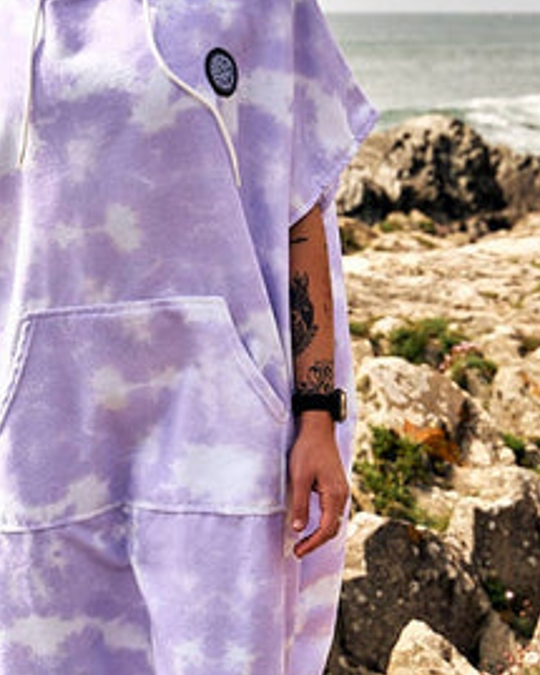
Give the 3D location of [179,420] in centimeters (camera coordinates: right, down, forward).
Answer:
(-18, 16, 304)

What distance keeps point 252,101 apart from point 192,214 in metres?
0.26

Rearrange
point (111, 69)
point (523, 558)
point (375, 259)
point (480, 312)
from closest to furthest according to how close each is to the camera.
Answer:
point (111, 69)
point (523, 558)
point (480, 312)
point (375, 259)

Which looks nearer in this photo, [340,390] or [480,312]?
[340,390]

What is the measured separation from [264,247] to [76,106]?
457 mm

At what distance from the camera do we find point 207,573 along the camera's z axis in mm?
2990

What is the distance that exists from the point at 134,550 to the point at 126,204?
26.9 inches

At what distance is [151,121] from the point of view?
9.83 feet

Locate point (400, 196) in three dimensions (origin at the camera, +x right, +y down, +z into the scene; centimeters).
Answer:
(308, -332, 3756)

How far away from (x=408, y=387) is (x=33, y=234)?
9.99 metres

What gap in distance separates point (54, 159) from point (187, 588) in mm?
867

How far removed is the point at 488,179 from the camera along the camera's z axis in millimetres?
40069

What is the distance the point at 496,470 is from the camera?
12.2 metres

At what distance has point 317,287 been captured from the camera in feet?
10.5

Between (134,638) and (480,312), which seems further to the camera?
(480,312)

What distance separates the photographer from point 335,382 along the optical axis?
317 centimetres

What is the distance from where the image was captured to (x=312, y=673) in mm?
3216

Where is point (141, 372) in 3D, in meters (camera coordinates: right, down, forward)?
(-0.25, 0.07, 3.05)

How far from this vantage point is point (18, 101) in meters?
3.04

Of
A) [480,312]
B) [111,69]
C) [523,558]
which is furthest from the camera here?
[480,312]

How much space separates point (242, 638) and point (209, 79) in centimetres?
107

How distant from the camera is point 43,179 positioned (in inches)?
119
